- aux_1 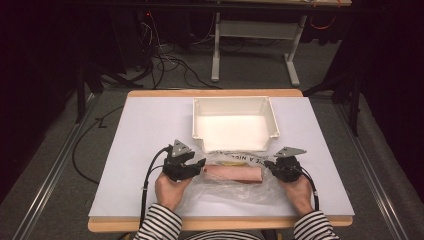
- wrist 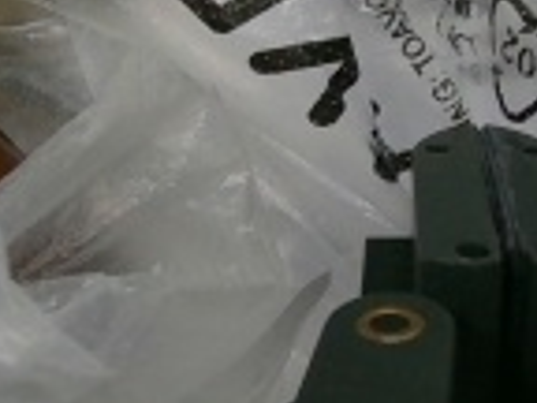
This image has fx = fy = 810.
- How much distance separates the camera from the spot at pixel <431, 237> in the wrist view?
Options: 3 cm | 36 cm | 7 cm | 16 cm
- 7 cm
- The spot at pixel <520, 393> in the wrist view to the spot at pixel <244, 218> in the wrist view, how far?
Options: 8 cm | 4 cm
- 4 cm
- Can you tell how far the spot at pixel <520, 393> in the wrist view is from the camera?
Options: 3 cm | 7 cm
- 7 cm
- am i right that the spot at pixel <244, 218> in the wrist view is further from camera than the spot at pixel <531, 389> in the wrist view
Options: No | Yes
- Yes
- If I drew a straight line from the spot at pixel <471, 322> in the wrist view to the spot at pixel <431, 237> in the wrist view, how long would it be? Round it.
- 1 cm
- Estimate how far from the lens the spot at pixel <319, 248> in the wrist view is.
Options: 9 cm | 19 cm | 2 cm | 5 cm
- 9 cm
